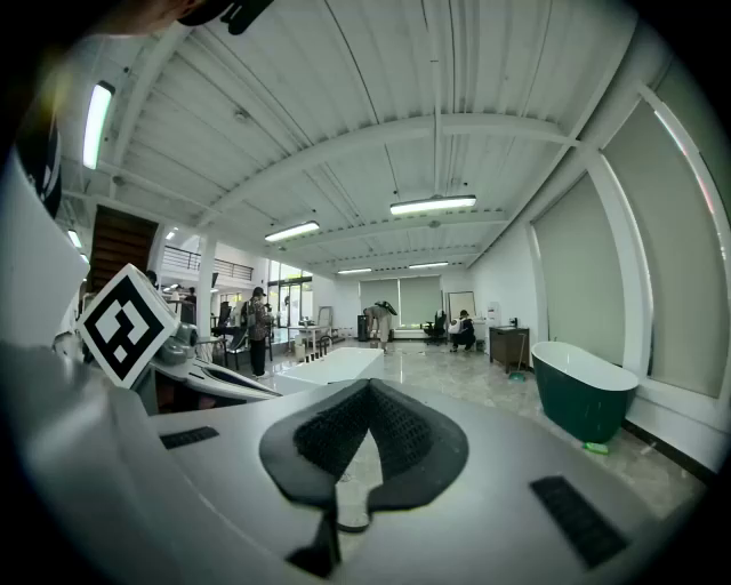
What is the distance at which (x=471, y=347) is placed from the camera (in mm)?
4459

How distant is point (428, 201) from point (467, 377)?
2816 mm

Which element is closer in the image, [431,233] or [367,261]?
[431,233]

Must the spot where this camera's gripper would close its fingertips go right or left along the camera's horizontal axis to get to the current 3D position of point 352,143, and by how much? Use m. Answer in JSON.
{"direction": "left", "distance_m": 0.170}

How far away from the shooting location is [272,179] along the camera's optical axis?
5.607ft

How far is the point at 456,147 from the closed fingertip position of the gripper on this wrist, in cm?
247.5

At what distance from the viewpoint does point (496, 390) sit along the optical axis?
1.903 metres

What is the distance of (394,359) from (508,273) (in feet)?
10.746

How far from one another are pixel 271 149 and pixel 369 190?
1441 millimetres

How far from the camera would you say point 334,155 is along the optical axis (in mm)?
1490

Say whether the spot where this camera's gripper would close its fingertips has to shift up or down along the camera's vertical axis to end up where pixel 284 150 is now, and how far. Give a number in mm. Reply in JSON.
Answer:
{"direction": "up", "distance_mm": 1690}

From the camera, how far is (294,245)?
386.0cm

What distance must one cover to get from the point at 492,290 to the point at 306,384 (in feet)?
15.617

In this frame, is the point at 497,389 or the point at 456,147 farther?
the point at 497,389

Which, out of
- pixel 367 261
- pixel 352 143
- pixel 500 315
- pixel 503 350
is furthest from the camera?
pixel 367 261

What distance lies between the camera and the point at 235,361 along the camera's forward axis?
9.138 feet

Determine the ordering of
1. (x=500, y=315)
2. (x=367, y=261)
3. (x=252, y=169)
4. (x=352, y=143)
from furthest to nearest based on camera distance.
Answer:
1. (x=367, y=261)
2. (x=500, y=315)
3. (x=252, y=169)
4. (x=352, y=143)

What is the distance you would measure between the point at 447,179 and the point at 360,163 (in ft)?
4.063

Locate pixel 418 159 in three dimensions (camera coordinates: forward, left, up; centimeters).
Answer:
(177.1, -59.4, 164.8)

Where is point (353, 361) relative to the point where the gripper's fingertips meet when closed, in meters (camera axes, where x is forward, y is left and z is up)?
(1.887, 0.195, -0.773)

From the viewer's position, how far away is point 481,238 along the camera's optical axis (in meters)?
3.987

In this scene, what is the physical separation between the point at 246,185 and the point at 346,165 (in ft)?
4.629

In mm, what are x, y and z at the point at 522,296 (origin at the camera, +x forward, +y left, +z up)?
(2653, -2892, -63)

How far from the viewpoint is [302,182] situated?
6.864 feet

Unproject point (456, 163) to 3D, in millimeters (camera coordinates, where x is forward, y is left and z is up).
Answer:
(1772, -1102, 1659)

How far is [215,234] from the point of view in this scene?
273.2 cm

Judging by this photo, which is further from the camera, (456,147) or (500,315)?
(500,315)
